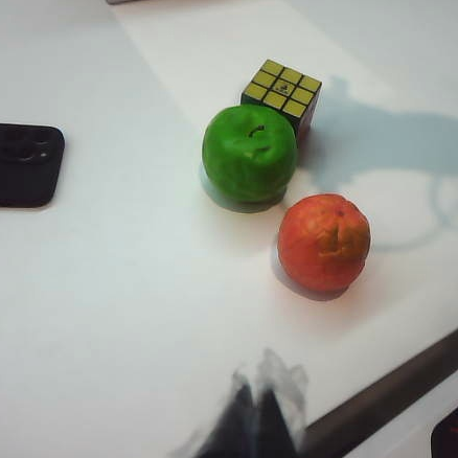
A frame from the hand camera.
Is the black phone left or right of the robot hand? Left.
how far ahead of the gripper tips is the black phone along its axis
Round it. ~29 centimeters.
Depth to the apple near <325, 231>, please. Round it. ~34 centimeters.
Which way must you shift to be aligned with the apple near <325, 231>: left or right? Right.
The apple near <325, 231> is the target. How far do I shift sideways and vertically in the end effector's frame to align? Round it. 2 centimeters to the right and 9 centimeters down.
